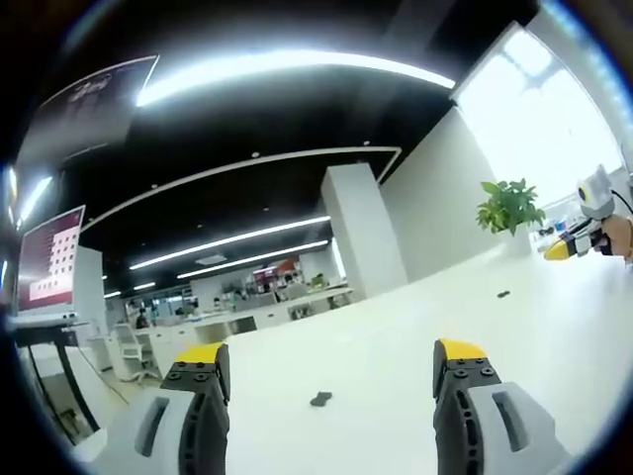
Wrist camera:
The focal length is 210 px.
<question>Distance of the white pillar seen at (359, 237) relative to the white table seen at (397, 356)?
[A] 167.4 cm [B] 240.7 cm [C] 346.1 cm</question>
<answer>[B]</answer>
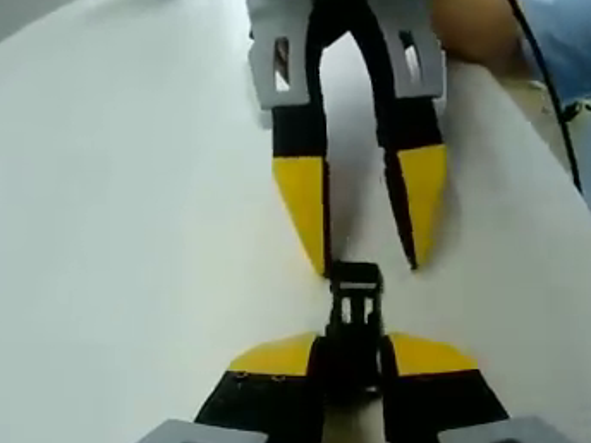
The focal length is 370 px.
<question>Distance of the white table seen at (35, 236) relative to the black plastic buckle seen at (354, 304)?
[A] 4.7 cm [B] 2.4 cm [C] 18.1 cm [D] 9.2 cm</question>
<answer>[C]</answer>
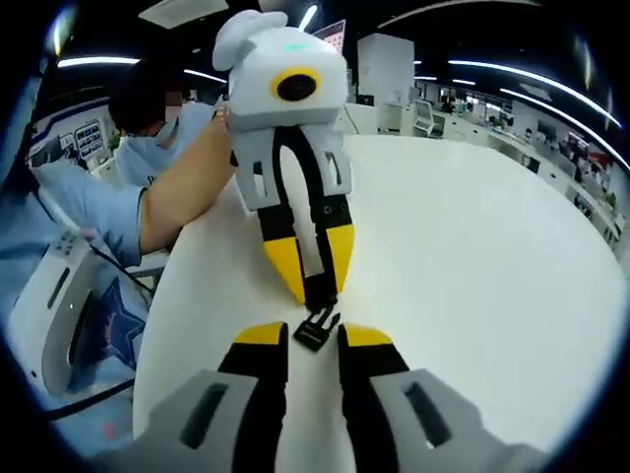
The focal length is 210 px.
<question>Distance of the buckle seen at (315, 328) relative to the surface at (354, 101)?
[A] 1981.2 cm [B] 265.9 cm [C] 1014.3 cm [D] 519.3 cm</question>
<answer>[D]</answer>
